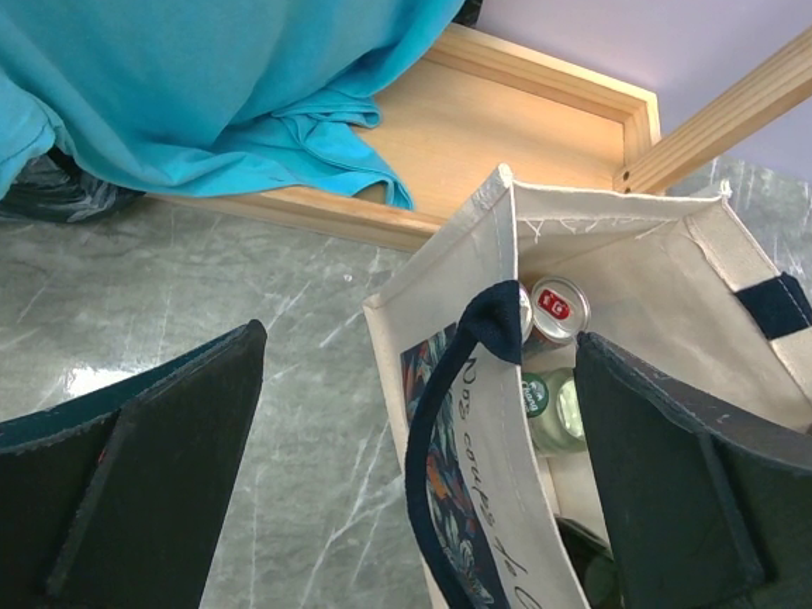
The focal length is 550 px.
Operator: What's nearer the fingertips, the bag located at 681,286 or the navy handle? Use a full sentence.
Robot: Among the bag located at 681,286 and the navy handle, the end effector's fingertips are closer to the navy handle.
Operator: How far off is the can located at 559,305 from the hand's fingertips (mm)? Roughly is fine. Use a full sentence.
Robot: Distance from the claw tips to the can located at 559,305 is estimated at 268 millimetres.
